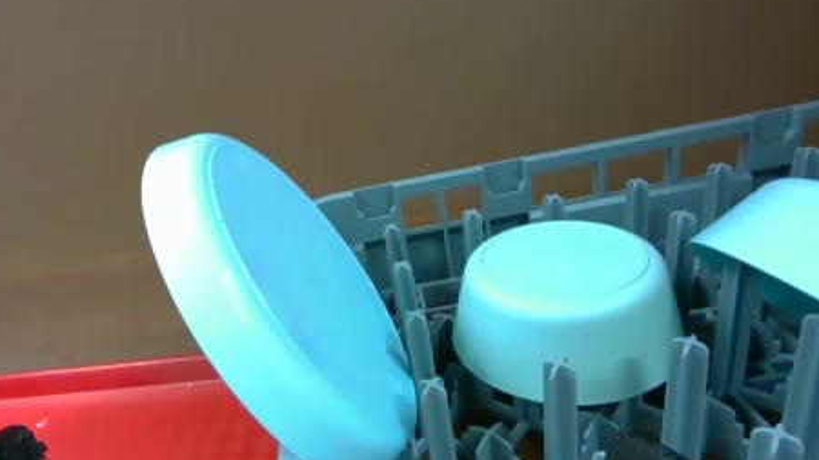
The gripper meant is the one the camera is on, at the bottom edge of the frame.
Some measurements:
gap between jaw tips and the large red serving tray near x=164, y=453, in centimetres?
31.0 cm.
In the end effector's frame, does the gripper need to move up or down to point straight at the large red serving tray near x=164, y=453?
Down.
